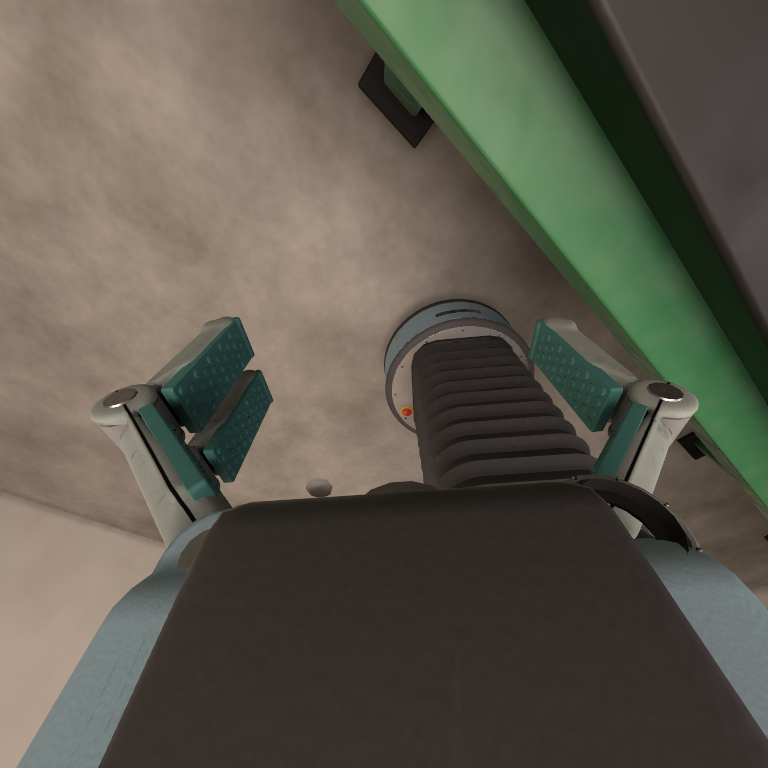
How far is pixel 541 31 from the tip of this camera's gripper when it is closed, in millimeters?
224

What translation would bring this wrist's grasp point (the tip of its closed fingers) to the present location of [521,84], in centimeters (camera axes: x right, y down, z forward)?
(8.5, -17.9, 6.2)

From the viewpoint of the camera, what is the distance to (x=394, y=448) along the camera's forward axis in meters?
1.51

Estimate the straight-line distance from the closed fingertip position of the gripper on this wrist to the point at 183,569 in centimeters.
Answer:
10.4

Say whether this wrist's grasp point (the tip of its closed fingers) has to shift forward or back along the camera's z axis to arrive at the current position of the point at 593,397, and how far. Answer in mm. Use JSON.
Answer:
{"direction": "back", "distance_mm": 38}

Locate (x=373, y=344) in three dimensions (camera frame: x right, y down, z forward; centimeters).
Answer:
(-4.2, -15.7, 118.5)

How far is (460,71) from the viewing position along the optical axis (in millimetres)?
190

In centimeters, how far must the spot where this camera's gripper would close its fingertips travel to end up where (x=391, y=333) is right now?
104.4

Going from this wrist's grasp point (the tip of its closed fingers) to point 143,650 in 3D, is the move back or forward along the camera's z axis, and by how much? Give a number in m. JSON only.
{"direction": "back", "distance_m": 0.098}

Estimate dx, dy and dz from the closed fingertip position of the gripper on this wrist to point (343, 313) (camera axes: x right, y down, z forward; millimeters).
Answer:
(-154, -247, 980)

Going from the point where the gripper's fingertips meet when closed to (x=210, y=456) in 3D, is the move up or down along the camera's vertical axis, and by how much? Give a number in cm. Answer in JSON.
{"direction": "down", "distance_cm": 3.9}

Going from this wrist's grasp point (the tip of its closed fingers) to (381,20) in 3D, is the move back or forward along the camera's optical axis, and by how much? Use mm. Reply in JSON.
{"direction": "forward", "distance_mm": 46}

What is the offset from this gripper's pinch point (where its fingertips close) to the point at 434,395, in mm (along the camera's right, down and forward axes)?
(118, 43, 592)

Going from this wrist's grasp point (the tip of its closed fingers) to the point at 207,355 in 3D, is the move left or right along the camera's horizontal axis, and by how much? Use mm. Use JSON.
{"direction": "left", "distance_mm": 62}

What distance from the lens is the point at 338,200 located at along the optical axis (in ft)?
2.99

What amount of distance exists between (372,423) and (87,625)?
6.050 ft

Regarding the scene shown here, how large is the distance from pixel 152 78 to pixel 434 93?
1019 mm

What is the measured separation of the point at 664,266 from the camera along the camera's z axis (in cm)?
25.9

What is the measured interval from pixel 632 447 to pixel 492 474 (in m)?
0.47

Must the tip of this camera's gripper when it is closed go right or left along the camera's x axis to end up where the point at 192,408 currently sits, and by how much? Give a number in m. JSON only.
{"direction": "left", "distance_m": 0.062}
